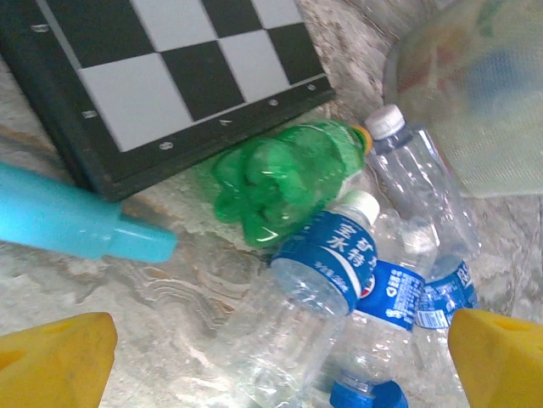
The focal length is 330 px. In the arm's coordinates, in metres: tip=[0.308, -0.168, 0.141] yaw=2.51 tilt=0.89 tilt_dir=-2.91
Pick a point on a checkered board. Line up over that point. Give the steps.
Checkered board: at (170, 68)
Where the gripper would land: (142, 296)
Offset right in the image ≈ -0.007 m (as if seen from straight overhead; perspective puts the point's pixel right of the landing spot)
Offset up in the image ≈ 0.120 m
Image right, in the arm's axes = (cos(yaw), sin(yaw)) = (cos(2.51), sin(2.51)) = (-0.807, 0.590)
Image up, in the arm's axes = (-sin(yaw), cos(yaw)) = (-0.590, -0.807)
Move = offset right × image right + offset up × image up = -0.007 × (-0.807, 0.590) + 0.120 × (-0.590, -0.807) = (-0.065, -0.101) m
New position = tip + move = (0.308, -0.168) + (-0.065, -0.101) = (0.243, -0.269) m
Distance to move = √((-0.065)² + (-0.101)²) = 0.120 m
Lined up to begin with (within 0.02 m)? 0.120 ≥ 0.02, so no
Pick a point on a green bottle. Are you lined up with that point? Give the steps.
Green bottle: at (280, 178)
Where the gripper would land: (142, 296)
Offset right in the image ≈ 0.046 m
Offset up in the image ≈ 0.063 m
Image right, in the arm's axes = (cos(yaw), sin(yaw)) = (cos(2.51), sin(2.51)) = (-0.807, 0.590)
Image up, in the arm's axes = (-sin(yaw), cos(yaw)) = (-0.590, -0.807)
Move = offset right × image right + offset up × image up = 0.046 × (-0.807, 0.590) + 0.063 × (-0.590, -0.807) = (-0.074, -0.024) m
New position = tip + move = (0.308, -0.168) + (-0.074, -0.024) = (0.234, -0.192) m
Distance to move = √((-0.074)² + (-0.024)²) = 0.078 m
Lined up (within 0.02 m)? 0.078 ≥ 0.02, so no
